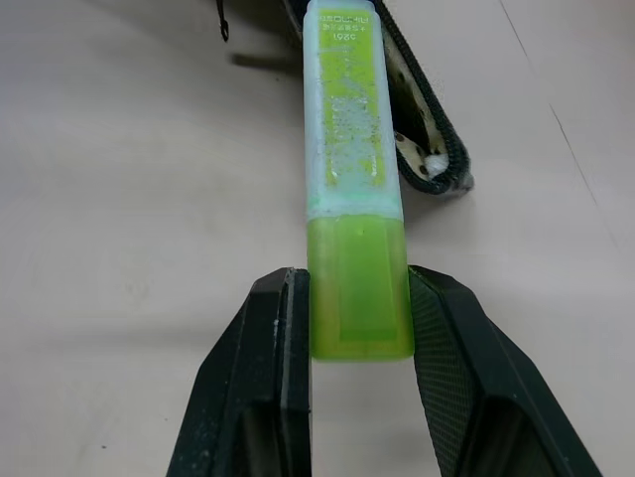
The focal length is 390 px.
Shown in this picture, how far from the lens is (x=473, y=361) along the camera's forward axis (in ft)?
0.20

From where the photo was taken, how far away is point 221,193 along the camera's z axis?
0.20 metres

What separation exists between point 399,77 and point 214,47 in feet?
0.46

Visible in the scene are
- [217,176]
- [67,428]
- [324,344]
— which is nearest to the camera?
[324,344]

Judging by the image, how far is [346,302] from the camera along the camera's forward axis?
0.09 meters

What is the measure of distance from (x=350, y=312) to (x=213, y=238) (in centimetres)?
12.4

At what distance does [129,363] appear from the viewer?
0.17 metres

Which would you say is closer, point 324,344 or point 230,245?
point 324,344

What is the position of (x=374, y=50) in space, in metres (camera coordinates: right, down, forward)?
(0.018, -0.055, 0.114)

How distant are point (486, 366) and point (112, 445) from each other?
0.15 meters

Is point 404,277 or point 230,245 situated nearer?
point 404,277

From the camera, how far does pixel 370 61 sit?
0.368 feet

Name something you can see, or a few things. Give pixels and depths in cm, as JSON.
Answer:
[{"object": "highlighter", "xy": [352, 179], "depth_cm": 9.9}]

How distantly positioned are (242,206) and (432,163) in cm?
10.8

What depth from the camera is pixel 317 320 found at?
8.6 centimetres

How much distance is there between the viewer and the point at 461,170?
0.13 m

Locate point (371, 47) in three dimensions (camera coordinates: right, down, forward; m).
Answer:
(0.017, -0.055, 0.113)

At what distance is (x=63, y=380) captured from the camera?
0.16m
